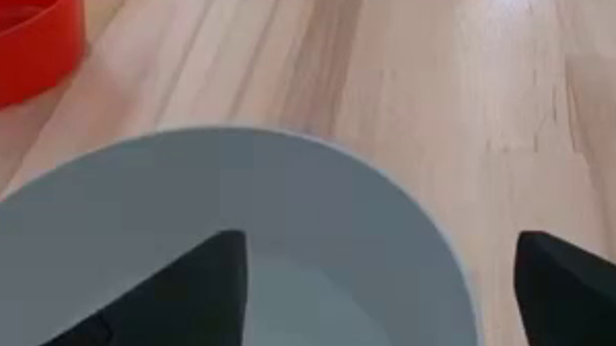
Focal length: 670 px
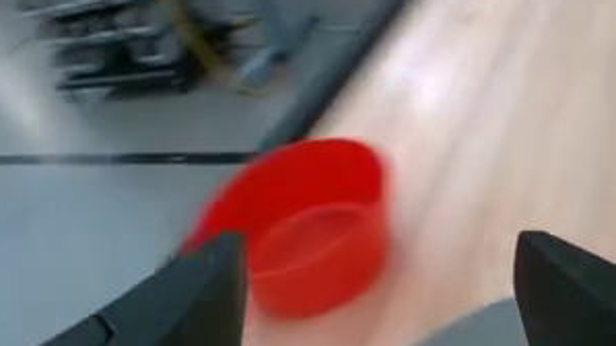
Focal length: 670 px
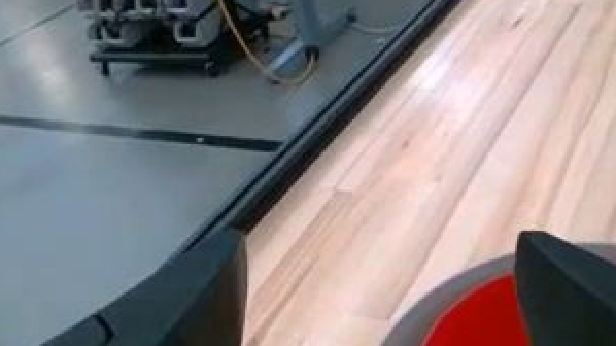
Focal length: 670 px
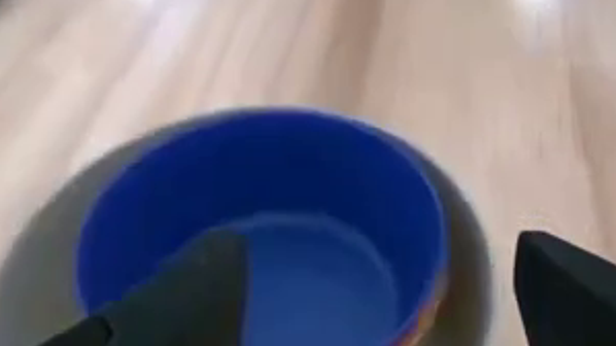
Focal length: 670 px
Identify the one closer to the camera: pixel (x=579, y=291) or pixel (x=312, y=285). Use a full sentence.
Comparing how far pixel (x=579, y=291) and pixel (x=312, y=285) are from the camera, the nearer is pixel (x=579, y=291).
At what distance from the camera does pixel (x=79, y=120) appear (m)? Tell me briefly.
The camera is separated from pixel (x=79, y=120) by 0.366 m.
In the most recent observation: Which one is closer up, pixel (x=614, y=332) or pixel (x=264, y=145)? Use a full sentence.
Checking pixel (x=614, y=332) against pixel (x=264, y=145), the one with less depth is pixel (x=614, y=332).
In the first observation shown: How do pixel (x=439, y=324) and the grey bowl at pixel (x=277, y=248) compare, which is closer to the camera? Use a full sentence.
Between pixel (x=439, y=324) and the grey bowl at pixel (x=277, y=248), the one that comes first in depth is pixel (x=439, y=324).
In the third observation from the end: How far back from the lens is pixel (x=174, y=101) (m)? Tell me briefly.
Pixel (x=174, y=101) appears at a camera distance of 3.098 m.
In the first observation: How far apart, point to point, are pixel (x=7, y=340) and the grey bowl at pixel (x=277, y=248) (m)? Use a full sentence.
The estimated distance from the grey bowl at pixel (x=277, y=248) to pixel (x=7, y=340) is 0.092 m.
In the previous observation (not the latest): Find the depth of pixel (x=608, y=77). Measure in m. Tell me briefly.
The depth of pixel (x=608, y=77) is 0.503 m.
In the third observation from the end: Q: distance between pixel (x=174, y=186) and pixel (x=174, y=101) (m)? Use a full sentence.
The vector from pixel (x=174, y=186) to pixel (x=174, y=101) has a length of 0.770 m.
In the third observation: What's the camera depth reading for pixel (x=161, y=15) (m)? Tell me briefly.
Looking through the camera, pixel (x=161, y=15) is about 3.239 m away.
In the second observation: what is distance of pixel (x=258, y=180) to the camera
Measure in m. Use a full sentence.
The estimated depth of pixel (x=258, y=180) from the camera is 0.442 m.
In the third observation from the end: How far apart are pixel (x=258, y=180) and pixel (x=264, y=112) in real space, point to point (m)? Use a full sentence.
The real-world distance between pixel (x=258, y=180) and pixel (x=264, y=112) is approximately 2.248 m.
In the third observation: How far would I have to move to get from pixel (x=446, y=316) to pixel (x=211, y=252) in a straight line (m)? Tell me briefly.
The estimated distance from pixel (x=211, y=252) to pixel (x=446, y=316) is 0.187 m.
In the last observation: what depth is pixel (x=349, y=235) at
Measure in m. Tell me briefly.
The image puts pixel (x=349, y=235) at a depth of 0.263 m.
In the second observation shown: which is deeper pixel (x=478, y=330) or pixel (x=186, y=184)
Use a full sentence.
Measured from the camera, the farther of pixel (x=478, y=330) and pixel (x=186, y=184) is pixel (x=186, y=184).
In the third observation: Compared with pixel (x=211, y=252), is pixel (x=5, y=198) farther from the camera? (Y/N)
Y
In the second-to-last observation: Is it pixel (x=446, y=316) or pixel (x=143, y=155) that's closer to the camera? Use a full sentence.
Of pixel (x=446, y=316) and pixel (x=143, y=155), the lower depth value goes to pixel (x=446, y=316).
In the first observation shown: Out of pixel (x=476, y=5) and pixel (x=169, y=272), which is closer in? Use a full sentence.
Measured from the camera, the closer of pixel (x=476, y=5) and pixel (x=169, y=272) is pixel (x=169, y=272).
